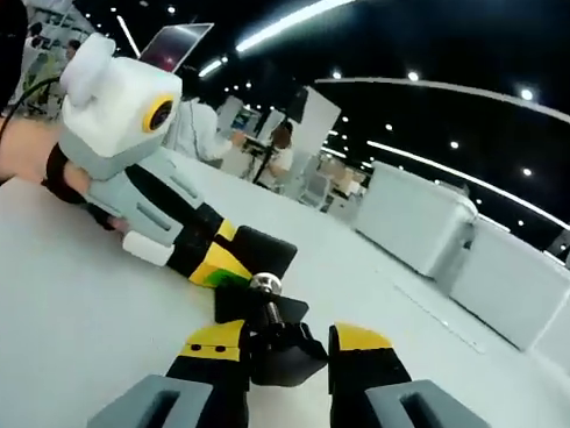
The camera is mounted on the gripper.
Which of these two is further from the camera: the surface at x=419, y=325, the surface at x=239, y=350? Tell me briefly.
The surface at x=419, y=325.

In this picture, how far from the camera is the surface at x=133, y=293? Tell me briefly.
I'd estimate 4.8 inches.

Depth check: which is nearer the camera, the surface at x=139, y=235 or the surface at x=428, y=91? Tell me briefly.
The surface at x=139, y=235 sits closer.

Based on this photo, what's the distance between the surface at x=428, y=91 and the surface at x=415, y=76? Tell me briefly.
Straight line: 20.4 inches.

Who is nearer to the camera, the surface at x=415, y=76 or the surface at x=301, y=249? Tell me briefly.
The nearer one is the surface at x=301, y=249.

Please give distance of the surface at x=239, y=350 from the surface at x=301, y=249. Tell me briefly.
12.0 inches or so.

